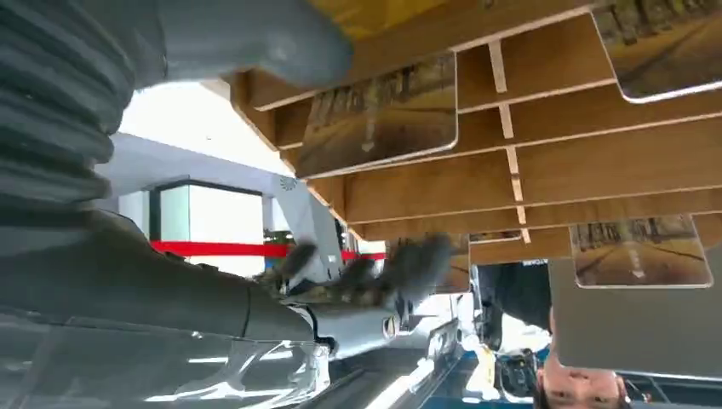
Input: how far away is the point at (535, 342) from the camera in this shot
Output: 72.8 in
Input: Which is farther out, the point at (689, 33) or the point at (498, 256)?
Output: the point at (498, 256)
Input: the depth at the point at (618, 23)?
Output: 3.7 in
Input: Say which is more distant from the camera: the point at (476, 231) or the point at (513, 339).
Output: the point at (513, 339)
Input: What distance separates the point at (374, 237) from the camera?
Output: 9.8 in
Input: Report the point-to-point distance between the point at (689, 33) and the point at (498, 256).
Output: 6.9 in
